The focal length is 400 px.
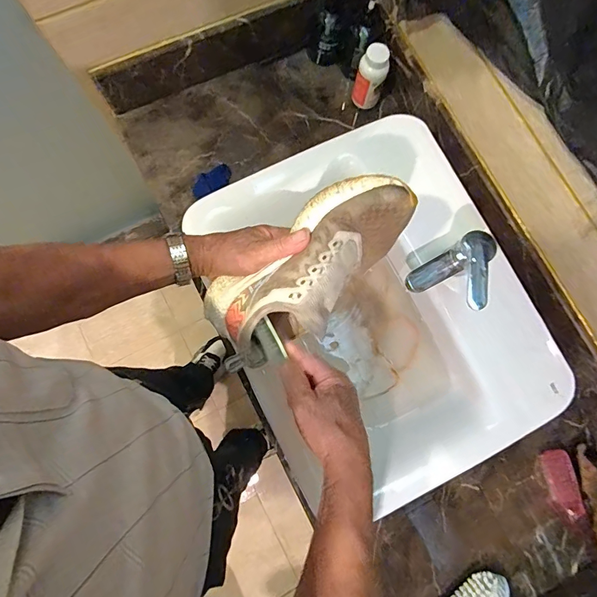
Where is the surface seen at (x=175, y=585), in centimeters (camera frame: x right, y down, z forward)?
(-8.5, 19.8, 27.7)

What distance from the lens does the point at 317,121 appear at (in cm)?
81.5

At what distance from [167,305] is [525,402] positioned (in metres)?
1.237

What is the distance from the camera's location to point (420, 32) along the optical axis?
72.3 cm

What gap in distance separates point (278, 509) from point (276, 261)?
1.164 m

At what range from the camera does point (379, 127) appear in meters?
0.696

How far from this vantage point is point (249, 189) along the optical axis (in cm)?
67.8

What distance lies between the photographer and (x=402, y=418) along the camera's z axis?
66.2 centimetres

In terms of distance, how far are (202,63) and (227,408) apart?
1036 millimetres

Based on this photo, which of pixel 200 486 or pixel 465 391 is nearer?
pixel 200 486

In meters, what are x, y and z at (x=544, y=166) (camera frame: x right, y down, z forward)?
(0.365, -0.196, 0.593)

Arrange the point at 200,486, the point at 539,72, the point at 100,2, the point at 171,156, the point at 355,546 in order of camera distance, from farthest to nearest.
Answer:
the point at 171,156 > the point at 100,2 > the point at 539,72 > the point at 200,486 > the point at 355,546

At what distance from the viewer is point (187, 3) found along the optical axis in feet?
2.301

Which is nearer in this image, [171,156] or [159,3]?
[159,3]

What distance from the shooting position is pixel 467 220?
2.181ft

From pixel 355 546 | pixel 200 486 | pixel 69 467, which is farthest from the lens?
pixel 200 486

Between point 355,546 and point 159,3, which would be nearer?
point 355,546

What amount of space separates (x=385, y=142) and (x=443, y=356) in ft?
1.254

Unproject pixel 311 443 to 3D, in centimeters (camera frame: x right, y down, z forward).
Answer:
(1.3, 14.4, 39.7)

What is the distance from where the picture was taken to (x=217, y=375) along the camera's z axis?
1.365m

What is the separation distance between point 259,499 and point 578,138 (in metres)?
1.351

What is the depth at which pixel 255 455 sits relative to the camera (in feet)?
4.090

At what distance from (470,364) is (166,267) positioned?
506 millimetres
